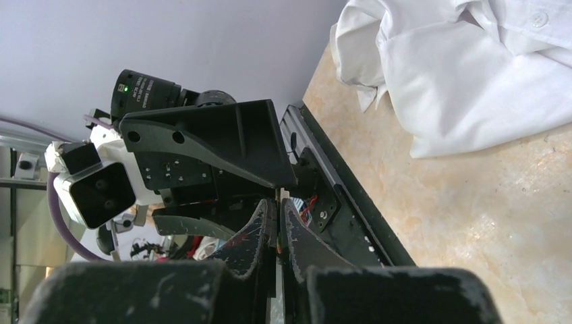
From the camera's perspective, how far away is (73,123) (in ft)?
2.323

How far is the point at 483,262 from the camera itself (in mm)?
268

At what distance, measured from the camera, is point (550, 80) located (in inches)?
9.32

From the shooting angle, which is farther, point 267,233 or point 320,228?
point 320,228

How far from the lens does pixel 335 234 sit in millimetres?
480

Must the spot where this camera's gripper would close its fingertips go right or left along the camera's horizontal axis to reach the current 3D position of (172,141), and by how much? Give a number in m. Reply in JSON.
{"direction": "left", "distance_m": 0.068}

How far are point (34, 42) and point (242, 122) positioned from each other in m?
0.674

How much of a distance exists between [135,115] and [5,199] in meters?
4.484

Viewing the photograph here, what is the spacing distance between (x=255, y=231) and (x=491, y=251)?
26.6cm

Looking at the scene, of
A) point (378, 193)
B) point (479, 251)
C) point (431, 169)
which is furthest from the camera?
point (378, 193)

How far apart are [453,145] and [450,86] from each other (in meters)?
0.059

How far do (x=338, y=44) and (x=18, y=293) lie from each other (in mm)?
4648

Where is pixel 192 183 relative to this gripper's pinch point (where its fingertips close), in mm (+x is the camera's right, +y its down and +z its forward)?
(-68, -5, 75)

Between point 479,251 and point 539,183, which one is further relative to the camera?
point 479,251

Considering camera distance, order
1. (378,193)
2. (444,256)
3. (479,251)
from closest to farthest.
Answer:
(479,251), (444,256), (378,193)

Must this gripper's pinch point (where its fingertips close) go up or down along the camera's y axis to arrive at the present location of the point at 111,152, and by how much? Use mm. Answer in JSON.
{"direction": "up", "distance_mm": 29}

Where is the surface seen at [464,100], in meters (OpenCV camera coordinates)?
(0.178, -0.063, 0.288)

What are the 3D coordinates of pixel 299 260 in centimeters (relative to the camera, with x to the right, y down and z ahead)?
(0.3, 2.4, 7.4)

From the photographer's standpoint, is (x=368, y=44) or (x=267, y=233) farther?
(x=368, y=44)

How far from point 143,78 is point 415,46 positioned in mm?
270

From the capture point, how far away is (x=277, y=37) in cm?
70.2

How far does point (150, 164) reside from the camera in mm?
212

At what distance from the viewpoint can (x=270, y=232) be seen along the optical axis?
0.100 metres

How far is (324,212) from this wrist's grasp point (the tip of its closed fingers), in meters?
0.376

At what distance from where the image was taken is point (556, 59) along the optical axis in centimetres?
24.0

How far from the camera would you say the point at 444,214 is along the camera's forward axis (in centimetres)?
31.5

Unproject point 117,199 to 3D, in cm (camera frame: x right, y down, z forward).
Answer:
(-13.1, 2.7, 22.4)
